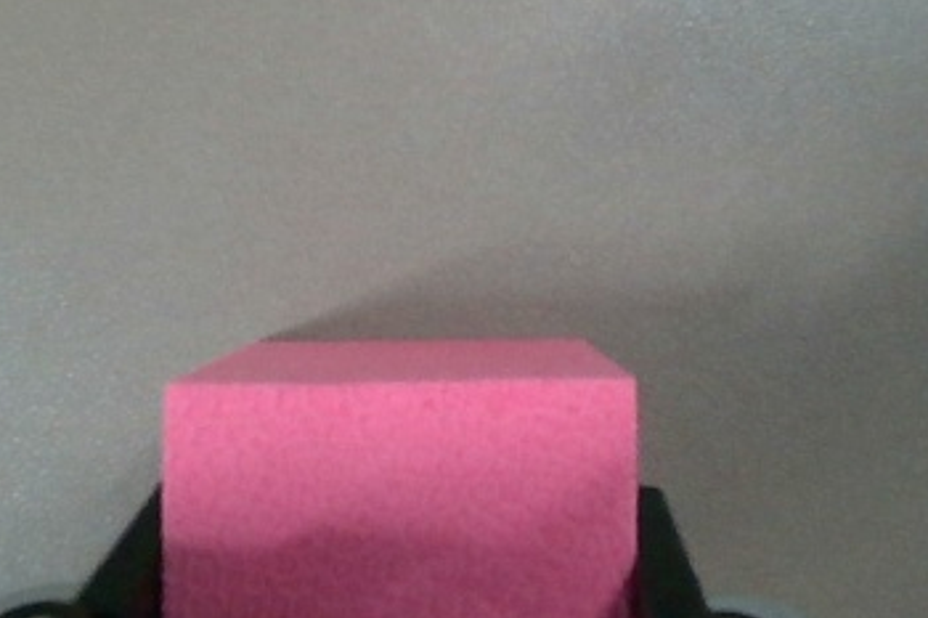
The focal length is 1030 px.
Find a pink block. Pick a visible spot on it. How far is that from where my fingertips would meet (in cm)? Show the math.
Where the fingertips would meet: pixel (410, 561), depth ≈ 16.4 cm
Pink block: pixel (399, 521), depth ≈ 13.1 cm
Forward = object depth − fingertip depth = 13.1 − 16.4 = -3.3 cm
Right of the fingertips ≈ 0.1 cm
Down from the fingertips ≈ -1.8 cm
Total distance = √(forward² + right² + down²) = √((-3.3)² + 0.1² + (-1.8)²) = 3.8 cm
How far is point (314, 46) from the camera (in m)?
0.195
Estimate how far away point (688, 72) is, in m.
0.195
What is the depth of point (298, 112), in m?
0.194
